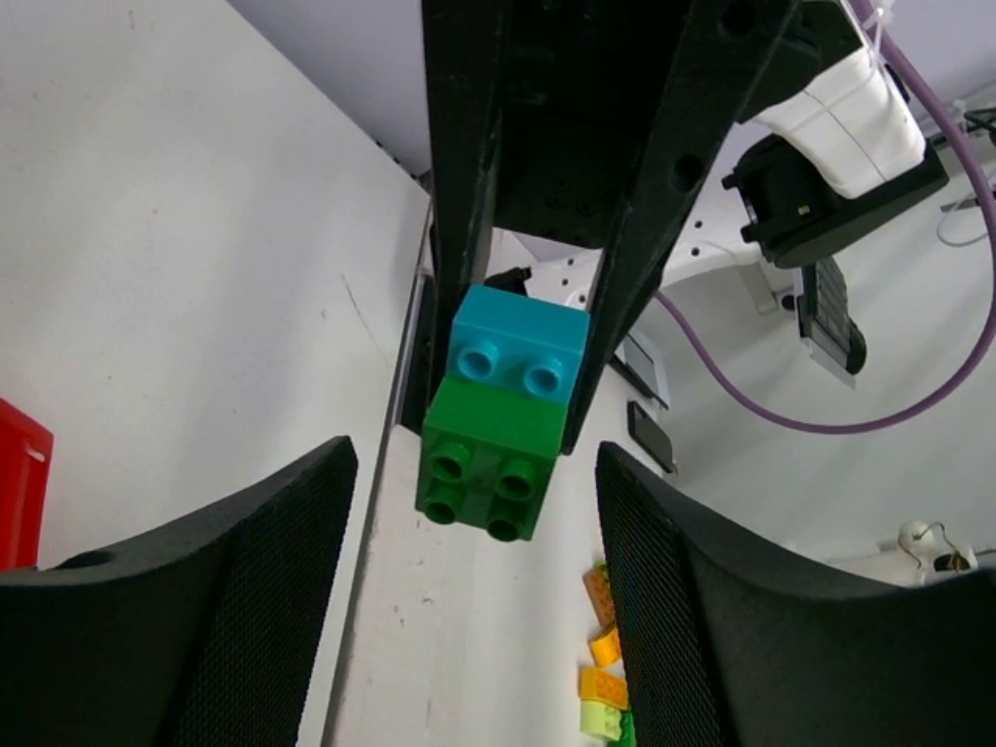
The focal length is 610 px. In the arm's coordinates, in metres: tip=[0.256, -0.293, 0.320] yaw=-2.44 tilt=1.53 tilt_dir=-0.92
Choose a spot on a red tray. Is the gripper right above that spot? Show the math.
Red tray: at (25, 442)
Going straight down, the gripper lands at: (471, 449)
Error right in the picture ≈ -0.051 m
Error up in the picture ≈ 0.073 m
Picture right, in the arm's axes = (cos(yaw), sin(yaw)) = (cos(-2.44), sin(-2.44)) = (-0.764, -0.645)
Picture up, in the arm's axes = (-sin(yaw), cos(yaw)) = (0.645, -0.764)
Move = error right * picture right + error up * picture up = -0.051 * (-0.764, -0.645) + 0.073 * (0.645, -0.764) = (0.086, -0.023) m
Goal = tip + move = (0.256, -0.293) + (0.086, -0.023) = (0.342, -0.316) m
Distance to move = sqrt(0.086^2 + (-0.023)^2) = 0.089 m
Lined up (within 0.02 m)? 0.089 >= 0.02, so no
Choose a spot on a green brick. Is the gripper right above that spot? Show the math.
Green brick: at (489, 436)
Going straight down, the gripper lands at: (471, 449)
Error right in the picture ≈ -0.007 m, after correcting for the viewing angle (in raw pixels, the point is right of the landing spot)
Error up in the picture ≈ -0.004 m
Picture right, in the arm's axes = (cos(yaw), sin(yaw)) = (cos(-2.44), sin(-2.44)) = (-0.764, -0.645)
Picture up, in the arm's axes = (-sin(yaw), cos(yaw)) = (0.645, -0.764)
Move = error right * picture right + error up * picture up = -0.007 * (-0.764, -0.645) + (-0.004) * (0.645, -0.764) = (0.003, 0.008) m
Goal = tip + move = (0.256, -0.293) + (0.003, 0.008) = (0.259, -0.285) m
Distance to move = sqrt(0.003^2 + 0.008^2) = 0.009 m
Lined up (within 0.02 m)? 0.009 < 0.02, so yes
